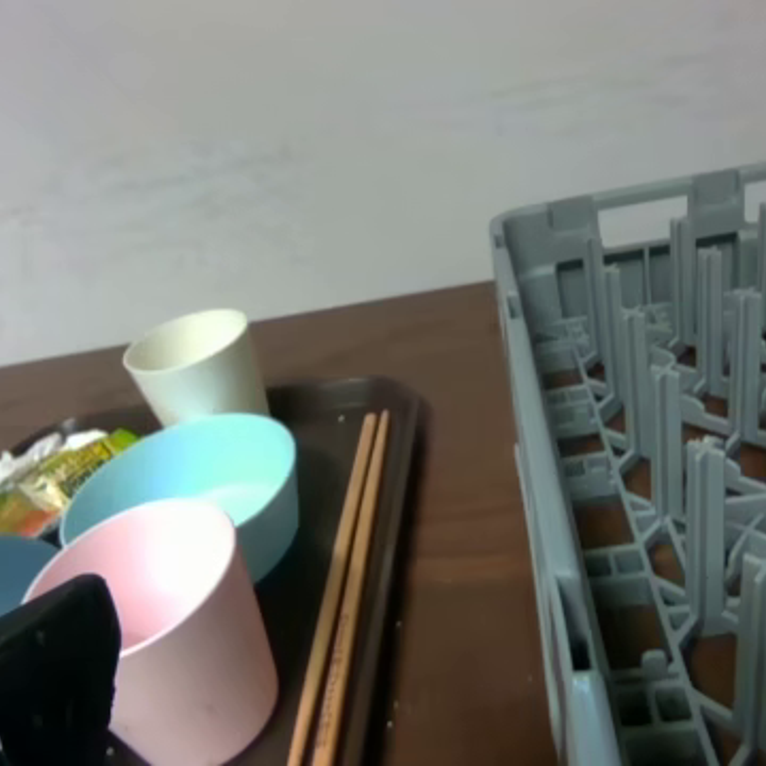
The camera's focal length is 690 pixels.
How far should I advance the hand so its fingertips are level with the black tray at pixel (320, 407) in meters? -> That'd be 0.354 m.
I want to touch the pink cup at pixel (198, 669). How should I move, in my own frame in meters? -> Move the gripper 0.081 m left, 0.109 m down and 0.093 m forward.
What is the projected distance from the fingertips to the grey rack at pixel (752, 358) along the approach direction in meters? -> Approx. 0.237 m.
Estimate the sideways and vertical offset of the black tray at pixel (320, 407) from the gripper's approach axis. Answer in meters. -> In the end effector's frame, pointing the fingers straight at the black tray at pixel (320, 407) calls for a shift of 0.088 m left and 0.144 m down.
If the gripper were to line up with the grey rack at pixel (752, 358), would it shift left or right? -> Right, no doubt.
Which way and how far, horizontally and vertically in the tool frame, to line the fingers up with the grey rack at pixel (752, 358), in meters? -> The sideways and vertical offset from the gripper's axis to the grey rack at pixel (752, 358) is 0.147 m right and 0.058 m down.
